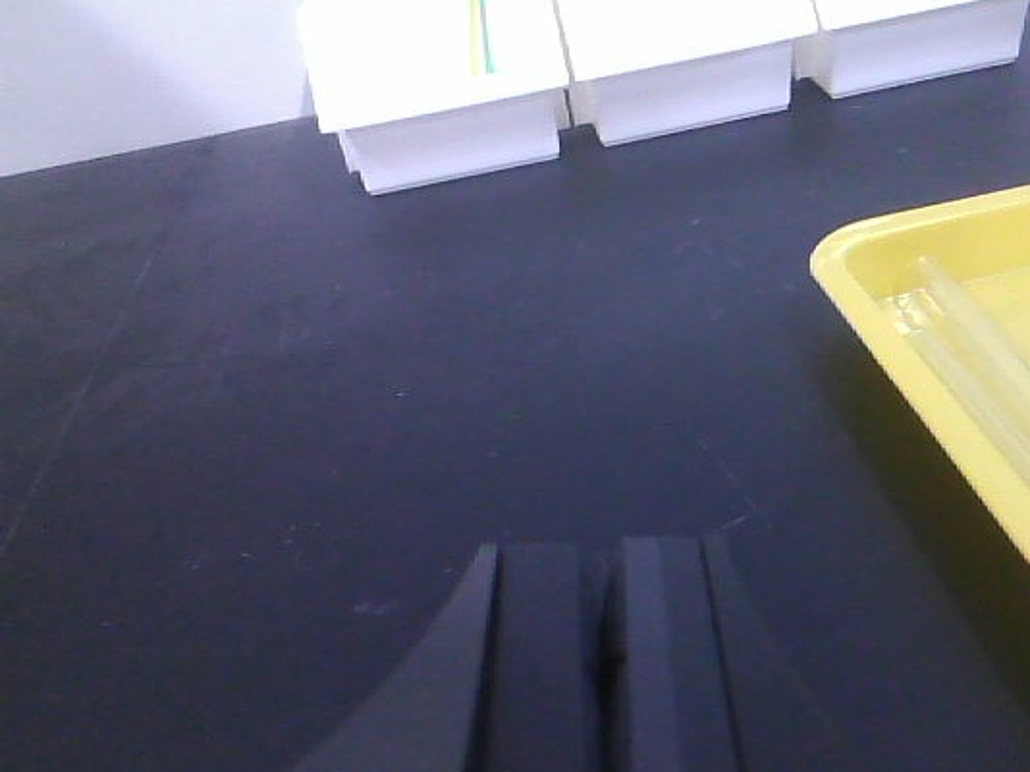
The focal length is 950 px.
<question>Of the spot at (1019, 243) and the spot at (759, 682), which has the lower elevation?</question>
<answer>spot at (1019, 243)</answer>
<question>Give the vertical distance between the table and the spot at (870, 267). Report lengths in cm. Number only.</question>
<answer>2.1</answer>
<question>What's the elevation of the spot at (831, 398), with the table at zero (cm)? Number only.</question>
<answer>0.0</answer>
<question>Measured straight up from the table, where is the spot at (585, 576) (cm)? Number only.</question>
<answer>15.8</answer>
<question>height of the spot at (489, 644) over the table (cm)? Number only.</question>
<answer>16.2</answer>
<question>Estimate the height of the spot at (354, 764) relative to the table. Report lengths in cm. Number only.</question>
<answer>17.1</answer>
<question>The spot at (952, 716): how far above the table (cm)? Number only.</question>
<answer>0.0</answer>
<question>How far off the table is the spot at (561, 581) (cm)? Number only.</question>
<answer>15.8</answer>
